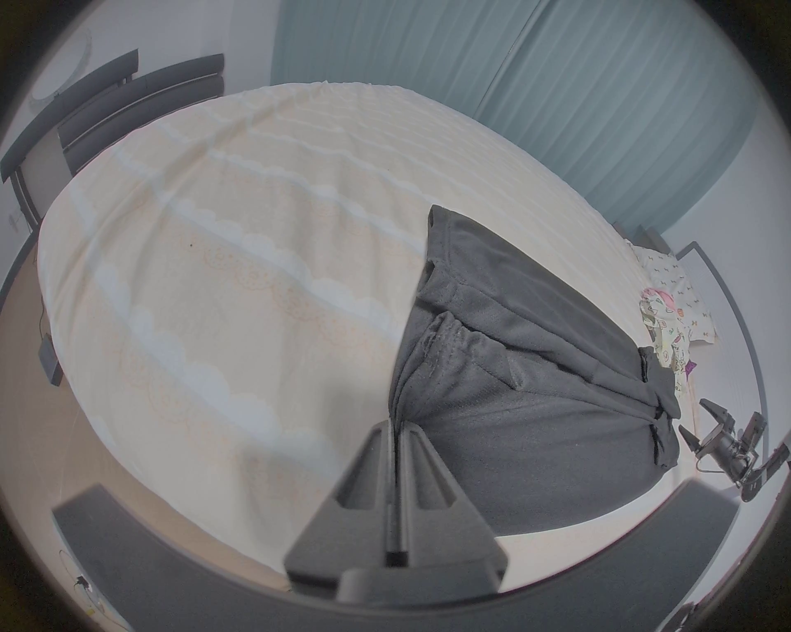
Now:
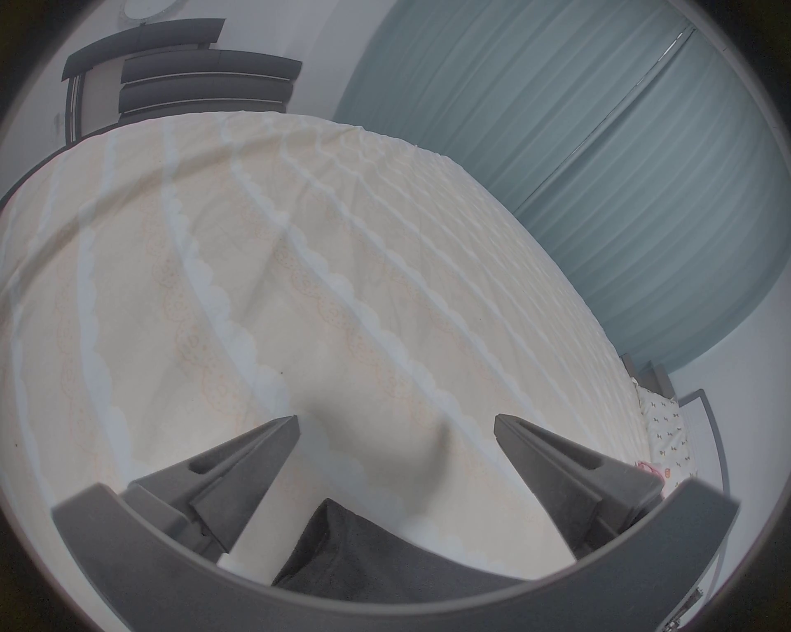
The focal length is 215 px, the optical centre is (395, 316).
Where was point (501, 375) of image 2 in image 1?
[491, 188]
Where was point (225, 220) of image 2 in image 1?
[308, 135]
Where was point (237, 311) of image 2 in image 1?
[352, 158]
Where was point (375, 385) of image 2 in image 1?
[428, 179]
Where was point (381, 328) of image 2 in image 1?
[418, 163]
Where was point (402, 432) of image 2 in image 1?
[449, 195]
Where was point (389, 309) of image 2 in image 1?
[416, 158]
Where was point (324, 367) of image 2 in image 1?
[403, 173]
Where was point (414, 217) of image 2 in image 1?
[402, 125]
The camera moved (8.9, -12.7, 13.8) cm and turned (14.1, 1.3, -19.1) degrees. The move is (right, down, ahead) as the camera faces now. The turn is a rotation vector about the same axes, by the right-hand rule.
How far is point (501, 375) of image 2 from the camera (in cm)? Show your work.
Same point in image 1: (491, 188)
Lens distortion: too large to triangulate
Depth by eye ≈ 19.7 cm
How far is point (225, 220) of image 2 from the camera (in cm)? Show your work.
Same point in image 1: (308, 135)
Lens distortion: too large to triangulate
Depth by eye ≈ 13.2 cm
